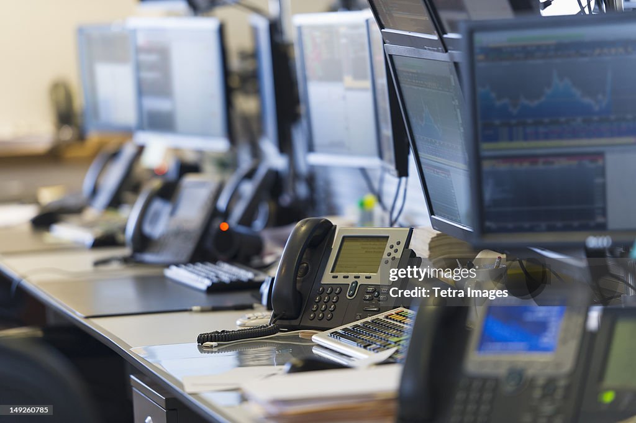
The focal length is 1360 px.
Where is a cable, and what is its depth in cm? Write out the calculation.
Pixel: (258, 339)
Endpoints: (202, 345), (319, 333)
Span in pixels = sqrt((319 - 202)**2 + (345 - 333)**2) = 118 px
Real span ~ 20.5 cm
Depth = focal length * real span / span in pixels = 1360 * 20.5 / 118 = 236.3 cm
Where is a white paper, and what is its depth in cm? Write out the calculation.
Pixel: (325, 384)
Endpoints: (243, 391), (400, 376)
Span in pixels = sqrt((400 - 243)**2 + (391 - 376)**2) = 158 px
Real span ~ 22.2 cm
Depth = focal length * real span / span in pixels = 1360 * 22.2 / 158 = 191.1 cm
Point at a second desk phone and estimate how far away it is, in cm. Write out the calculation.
Pixel: (336, 274)
Endpoints: (271, 302), (410, 240)
Span in pixels = sqrt((410 - 271)**2 + (302 - 240)**2) = 152 px
Real span ~ 27.2 cm
Depth = focal length * real span / span in pixels = 1360 * 27.2 / 152 = 243.4 cm
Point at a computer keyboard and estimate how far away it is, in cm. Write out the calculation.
Pixel: (215, 275)
Endpoints: (163, 272), (266, 278)
Span in pixels = sqrt((266 - 163)**2 + (278 - 272)**2) = 103 px
Real span ~ 22.5 cm
Depth = focal length * real span / span in pixels = 1360 * 22.5 / 103 = 297.1 cm
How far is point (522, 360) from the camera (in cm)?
189.3
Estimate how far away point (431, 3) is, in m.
2.22
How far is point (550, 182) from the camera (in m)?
1.98
